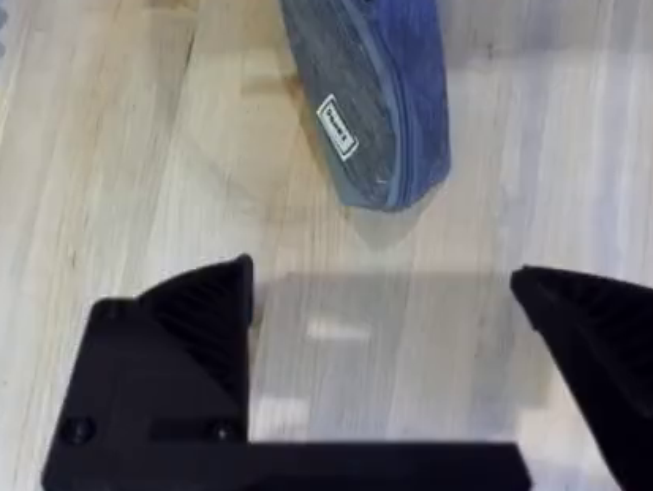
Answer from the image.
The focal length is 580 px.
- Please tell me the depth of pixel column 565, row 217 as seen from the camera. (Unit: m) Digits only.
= 0.386
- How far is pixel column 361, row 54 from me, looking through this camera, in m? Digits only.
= 0.316
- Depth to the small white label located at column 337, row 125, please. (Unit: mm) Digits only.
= 357
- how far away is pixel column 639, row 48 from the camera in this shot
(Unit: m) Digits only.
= 0.399
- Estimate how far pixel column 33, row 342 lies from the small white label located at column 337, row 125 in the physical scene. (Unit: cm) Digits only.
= 26.3
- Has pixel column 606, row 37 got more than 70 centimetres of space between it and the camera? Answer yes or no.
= No.
